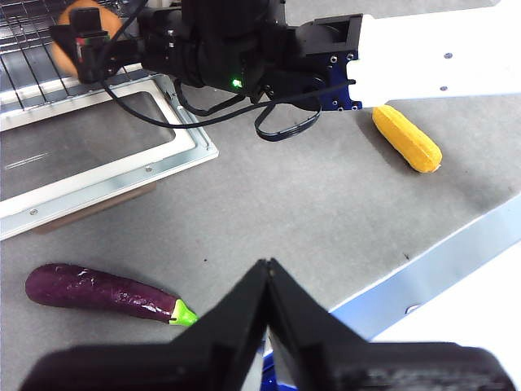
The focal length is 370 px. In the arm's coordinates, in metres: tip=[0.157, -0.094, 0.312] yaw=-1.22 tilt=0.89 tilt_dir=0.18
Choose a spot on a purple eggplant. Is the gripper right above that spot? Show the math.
Purple eggplant: pixel (98, 291)
Where the gripper would land: (208, 369)
Offset right in the picture ≈ -0.116 m
Offset up in the picture ≈ 0.067 m
Picture right, in the arm's axes = (cos(yaw), sin(yaw)) = (cos(-1.22), sin(-1.22)) = (0.344, -0.939)
Picture up, in the arm's axes = (-sin(yaw), cos(yaw)) = (0.939, 0.344)
Move = offset right × picture right + offset up × picture up = -0.116 × (0.344, -0.939) + 0.067 × (0.939, 0.344) = (0.023, 0.132) m
Target = tip + move = (0.157, -0.094) + (0.023, 0.132) = (0.180, 0.038) m
Length of the move = √(0.023² + 0.132²) = 0.134 m
Lined up (within 0.02 m)? 0.134 ≥ 0.02, so no
